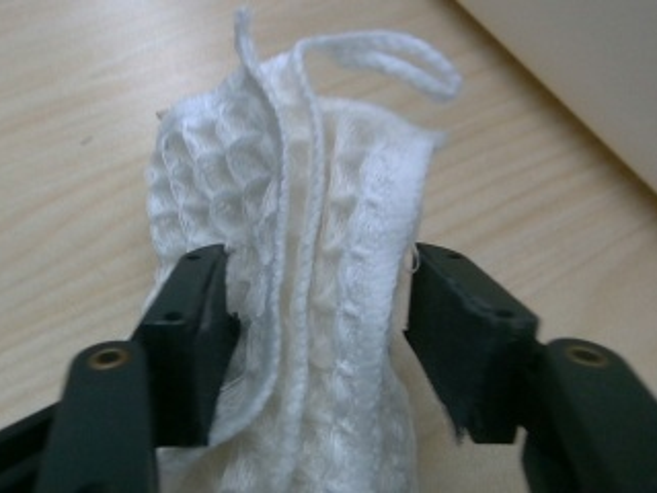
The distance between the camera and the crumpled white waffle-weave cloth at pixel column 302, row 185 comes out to 9 centimetres.
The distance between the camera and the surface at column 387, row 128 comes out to 9 centimetres.
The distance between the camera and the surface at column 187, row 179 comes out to 10 centimetres.
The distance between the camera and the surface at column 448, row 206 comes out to 15 centimetres.
